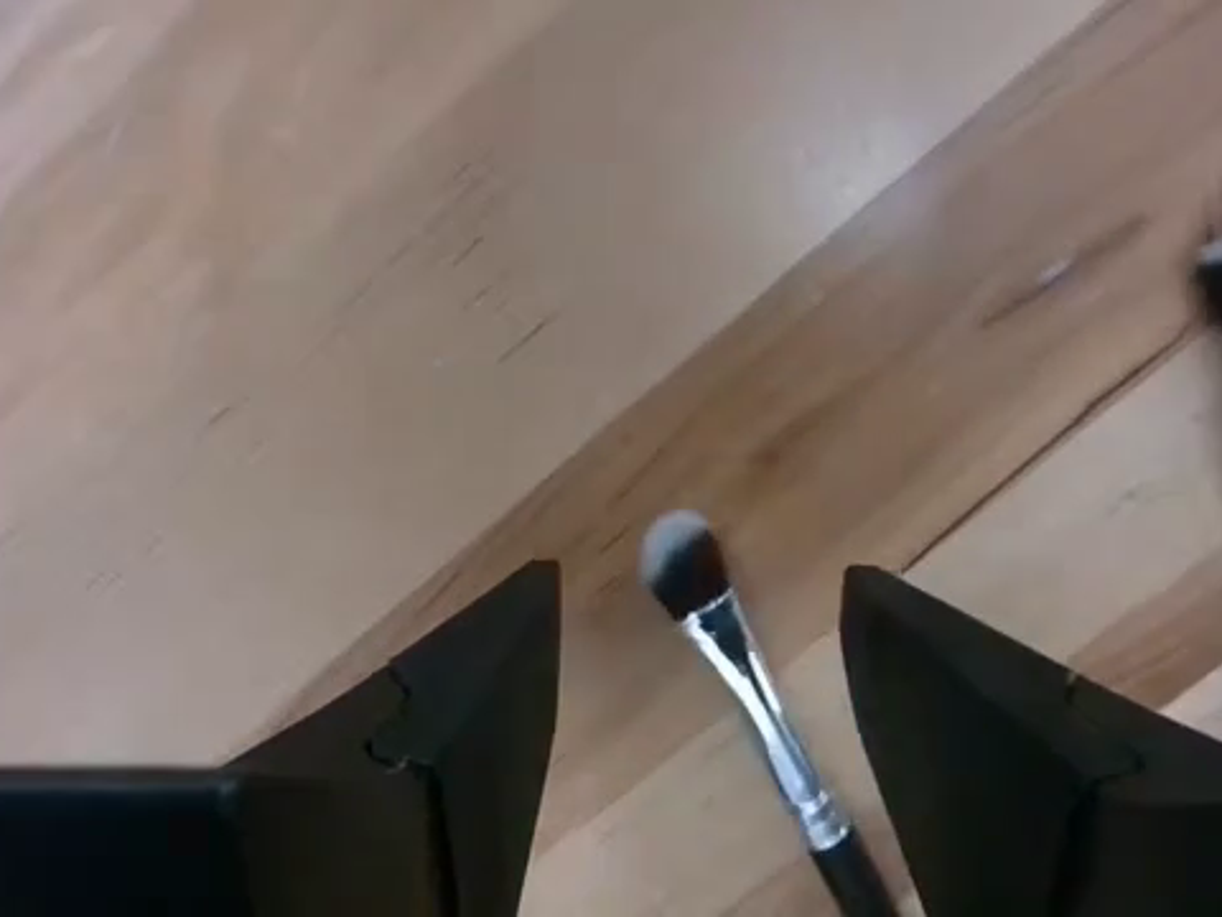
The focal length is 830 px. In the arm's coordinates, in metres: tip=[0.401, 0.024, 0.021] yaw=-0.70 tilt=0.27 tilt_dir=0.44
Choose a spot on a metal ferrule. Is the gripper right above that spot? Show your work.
Metal ferrule: at (721, 632)
Spot straight below the gripper: (691, 601)
Gap right in the picture ≈ 0.005 m
Gap up in the picture ≈ -0.005 m
Picture right, in the arm's axes = (cos(yaw), sin(yaw)) = (cos(-0.70), sin(-0.70)) = (0.765, -0.644)
Picture up, in the arm's axes = (-sin(yaw), cos(yaw)) = (0.644, 0.765)
Move = gap right · picture right + gap up · picture up = 0.005 · (0.765, -0.644) + (-0.005) · (0.644, 0.765) = (0.001, -0.007) m
Target = tip + move = (0.401, 0.024) + (0.001, -0.007) = (0.402, 0.017) m
Distance to move = √(0.001² + (-0.007)²) = 0.007 m
Lined up (within 0.02 m)? 0.007 < 0.02, so yes
